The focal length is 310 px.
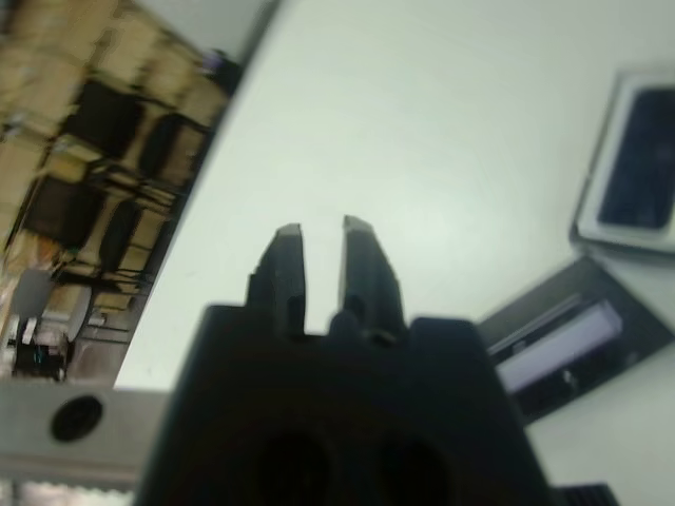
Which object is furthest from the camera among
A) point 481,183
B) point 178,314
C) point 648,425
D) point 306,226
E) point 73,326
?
point 73,326

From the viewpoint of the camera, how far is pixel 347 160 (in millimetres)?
318

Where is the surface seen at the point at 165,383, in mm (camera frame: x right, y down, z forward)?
(-215, 181, 435)

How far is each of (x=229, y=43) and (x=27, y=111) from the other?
137.6 cm

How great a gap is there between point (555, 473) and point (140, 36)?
2.802 meters

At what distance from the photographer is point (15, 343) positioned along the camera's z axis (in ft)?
8.847

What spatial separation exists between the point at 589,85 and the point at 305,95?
30.8 cm

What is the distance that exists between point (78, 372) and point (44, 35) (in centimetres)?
257.9

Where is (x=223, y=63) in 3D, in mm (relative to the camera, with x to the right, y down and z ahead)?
(-695, -1381, 2248)

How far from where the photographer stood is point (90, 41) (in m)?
1.930

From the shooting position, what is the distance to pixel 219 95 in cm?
246.4

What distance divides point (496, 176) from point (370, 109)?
159mm

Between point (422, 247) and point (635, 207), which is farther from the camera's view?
point (422, 247)

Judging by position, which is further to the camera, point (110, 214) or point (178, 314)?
point (110, 214)

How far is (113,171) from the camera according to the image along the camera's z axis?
2.059 meters

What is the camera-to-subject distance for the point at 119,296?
7.065 feet

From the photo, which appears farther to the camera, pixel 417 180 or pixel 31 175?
pixel 31 175

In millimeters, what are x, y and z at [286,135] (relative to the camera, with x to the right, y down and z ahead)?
(-43, -157, 410)

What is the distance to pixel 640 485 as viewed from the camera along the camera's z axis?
0.129m

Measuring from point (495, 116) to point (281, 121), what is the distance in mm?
285

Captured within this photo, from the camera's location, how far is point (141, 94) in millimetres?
2147

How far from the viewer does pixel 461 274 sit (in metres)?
0.209

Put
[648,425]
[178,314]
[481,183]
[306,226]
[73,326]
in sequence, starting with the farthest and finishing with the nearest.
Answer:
[73,326] > [178,314] > [306,226] > [481,183] > [648,425]
